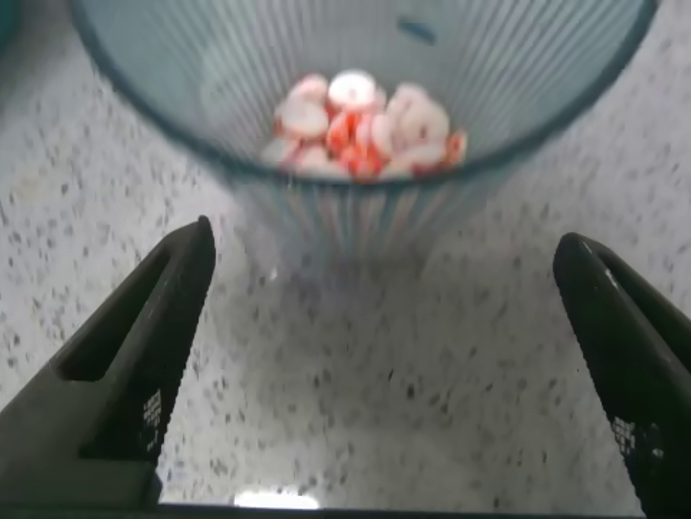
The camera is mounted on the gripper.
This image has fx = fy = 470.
Of the two, the spot at <123, 111> and the spot at <272, 479>, the farther is the spot at <123, 111>.
Looking through the camera, the spot at <146, 234> is about 0.168 metres away.
The z-distance from the camera to the spot at <520, 302> is 0.161 metres.
In this image, the depth of the spot at <495, 408> is roughly 0.154 metres.
